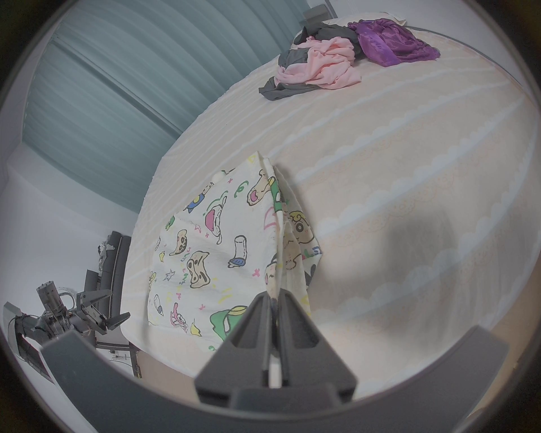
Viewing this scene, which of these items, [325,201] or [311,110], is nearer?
[325,201]

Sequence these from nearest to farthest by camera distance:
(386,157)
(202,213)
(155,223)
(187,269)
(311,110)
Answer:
(386,157), (187,269), (202,213), (311,110), (155,223)

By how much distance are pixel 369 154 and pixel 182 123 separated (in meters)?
1.649

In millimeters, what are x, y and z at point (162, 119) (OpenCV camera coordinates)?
(-1050, -944, 1051)

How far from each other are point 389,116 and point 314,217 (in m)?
0.177

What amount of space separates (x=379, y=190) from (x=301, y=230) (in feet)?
0.286

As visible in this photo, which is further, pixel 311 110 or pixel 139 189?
pixel 139 189

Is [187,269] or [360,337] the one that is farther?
[187,269]

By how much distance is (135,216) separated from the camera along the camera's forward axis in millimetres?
1817

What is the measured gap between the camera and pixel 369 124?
14.9 centimetres

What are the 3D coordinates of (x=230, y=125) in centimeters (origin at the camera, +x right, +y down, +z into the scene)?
(-12.2, -28.3, 39.8)

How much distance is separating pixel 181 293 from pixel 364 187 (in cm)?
23.5

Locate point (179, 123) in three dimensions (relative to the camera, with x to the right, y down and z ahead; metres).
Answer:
(-0.891, -0.928, 1.145)

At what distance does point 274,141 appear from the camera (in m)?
0.234

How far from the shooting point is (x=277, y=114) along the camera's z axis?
0.899ft

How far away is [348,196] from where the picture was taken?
136mm

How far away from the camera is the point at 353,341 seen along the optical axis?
0.084m

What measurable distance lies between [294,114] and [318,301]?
298 mm

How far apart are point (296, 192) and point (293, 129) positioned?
12.7 centimetres

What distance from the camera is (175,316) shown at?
139mm

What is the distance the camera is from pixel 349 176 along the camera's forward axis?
143mm

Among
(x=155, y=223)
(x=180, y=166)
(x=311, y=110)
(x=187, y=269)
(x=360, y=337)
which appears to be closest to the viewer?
(x=360, y=337)

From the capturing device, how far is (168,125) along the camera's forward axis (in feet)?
3.658
